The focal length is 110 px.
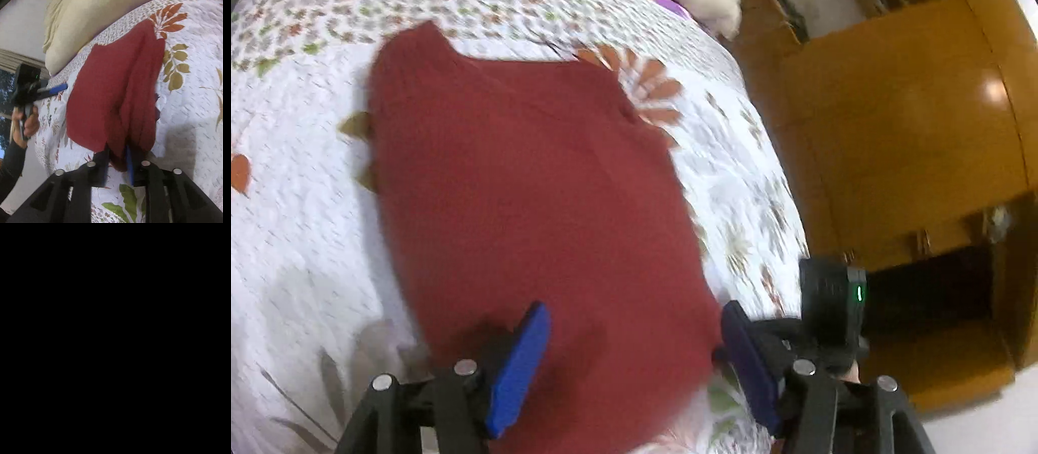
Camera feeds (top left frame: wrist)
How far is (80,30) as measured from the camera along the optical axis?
42.4 centimetres

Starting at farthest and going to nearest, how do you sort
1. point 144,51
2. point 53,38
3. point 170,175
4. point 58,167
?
1. point 53,38
2. point 58,167
3. point 144,51
4. point 170,175

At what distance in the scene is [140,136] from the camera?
4.75 inches

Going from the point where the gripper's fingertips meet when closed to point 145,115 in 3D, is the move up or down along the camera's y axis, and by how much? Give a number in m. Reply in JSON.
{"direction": "up", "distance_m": 0.038}

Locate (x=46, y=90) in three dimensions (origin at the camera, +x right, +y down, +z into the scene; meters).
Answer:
(-0.189, -0.061, 0.258)

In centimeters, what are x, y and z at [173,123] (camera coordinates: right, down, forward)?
(6.6, 1.3, 9.6)

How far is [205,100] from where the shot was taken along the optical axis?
73 mm

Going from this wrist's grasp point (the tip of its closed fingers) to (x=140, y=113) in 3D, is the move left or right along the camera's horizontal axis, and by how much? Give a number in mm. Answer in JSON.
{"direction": "right", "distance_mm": 28}

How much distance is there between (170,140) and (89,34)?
609 millimetres

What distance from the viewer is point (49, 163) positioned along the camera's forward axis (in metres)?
0.423

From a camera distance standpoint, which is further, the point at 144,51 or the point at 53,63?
the point at 53,63

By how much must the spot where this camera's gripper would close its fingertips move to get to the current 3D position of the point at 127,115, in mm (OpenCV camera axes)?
(12, -38, 10)

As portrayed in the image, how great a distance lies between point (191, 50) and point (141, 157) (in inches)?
5.86

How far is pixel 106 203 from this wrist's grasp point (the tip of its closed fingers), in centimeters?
11.5

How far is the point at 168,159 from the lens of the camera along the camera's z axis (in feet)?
0.288

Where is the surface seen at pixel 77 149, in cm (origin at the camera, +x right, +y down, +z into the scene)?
(-8.6, 9.1, 23.7)

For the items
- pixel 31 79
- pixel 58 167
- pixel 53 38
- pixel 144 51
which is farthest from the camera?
pixel 53 38

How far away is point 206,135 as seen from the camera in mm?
65

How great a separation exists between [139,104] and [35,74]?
250mm

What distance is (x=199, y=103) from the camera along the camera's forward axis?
7.8 centimetres

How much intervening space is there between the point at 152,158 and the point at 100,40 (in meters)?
0.485

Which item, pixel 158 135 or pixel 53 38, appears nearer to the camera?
pixel 158 135

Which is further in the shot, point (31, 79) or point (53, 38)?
point (53, 38)

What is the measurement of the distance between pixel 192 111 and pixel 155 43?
13.6 centimetres

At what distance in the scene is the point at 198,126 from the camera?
73mm

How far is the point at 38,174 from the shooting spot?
2.108 feet

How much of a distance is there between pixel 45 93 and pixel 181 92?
0.315 metres
